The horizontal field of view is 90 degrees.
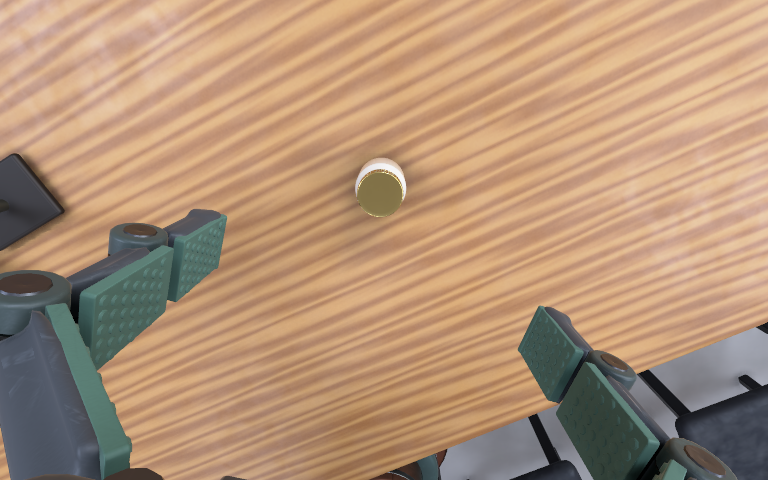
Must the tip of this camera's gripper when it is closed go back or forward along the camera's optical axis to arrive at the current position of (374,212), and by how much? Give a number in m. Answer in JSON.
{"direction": "forward", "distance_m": 0.259}

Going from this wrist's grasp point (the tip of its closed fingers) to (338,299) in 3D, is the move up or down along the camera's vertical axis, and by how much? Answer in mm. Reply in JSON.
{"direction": "down", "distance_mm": 67}

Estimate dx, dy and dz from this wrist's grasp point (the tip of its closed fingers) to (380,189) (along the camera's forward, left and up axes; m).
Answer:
(0.250, 0.002, 0.075)

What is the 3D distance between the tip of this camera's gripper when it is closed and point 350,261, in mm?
378

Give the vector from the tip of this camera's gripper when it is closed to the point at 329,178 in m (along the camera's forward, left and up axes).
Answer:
(0.337, 0.070, 0.101)

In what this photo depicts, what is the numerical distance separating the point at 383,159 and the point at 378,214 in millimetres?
85

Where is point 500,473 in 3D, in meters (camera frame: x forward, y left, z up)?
(1.716, -0.517, -1.036)

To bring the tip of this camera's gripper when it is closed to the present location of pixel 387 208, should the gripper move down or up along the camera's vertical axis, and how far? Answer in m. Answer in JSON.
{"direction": "up", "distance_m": 0.055}

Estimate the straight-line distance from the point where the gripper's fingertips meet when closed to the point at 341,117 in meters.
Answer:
0.361

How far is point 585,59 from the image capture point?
1.503 ft

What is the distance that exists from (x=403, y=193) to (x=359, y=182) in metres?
0.052

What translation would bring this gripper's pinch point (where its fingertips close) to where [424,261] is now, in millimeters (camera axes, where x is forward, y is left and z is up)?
(374, -58, -10)

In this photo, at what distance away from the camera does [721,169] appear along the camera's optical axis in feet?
1.634

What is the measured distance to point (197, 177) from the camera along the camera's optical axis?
1.665 feet

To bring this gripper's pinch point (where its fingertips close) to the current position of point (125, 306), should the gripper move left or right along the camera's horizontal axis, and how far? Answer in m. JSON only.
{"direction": "left", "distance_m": 0.068}

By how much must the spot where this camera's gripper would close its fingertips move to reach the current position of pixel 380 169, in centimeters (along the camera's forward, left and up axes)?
(25.6, 0.2, 9.7)

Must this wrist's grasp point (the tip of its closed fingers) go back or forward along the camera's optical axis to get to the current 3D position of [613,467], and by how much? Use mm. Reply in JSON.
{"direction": "back", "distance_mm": 59}

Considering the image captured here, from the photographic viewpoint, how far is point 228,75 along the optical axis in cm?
46.7

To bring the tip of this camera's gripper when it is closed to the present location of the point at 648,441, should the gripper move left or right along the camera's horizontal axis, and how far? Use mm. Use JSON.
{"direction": "right", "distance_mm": 71}
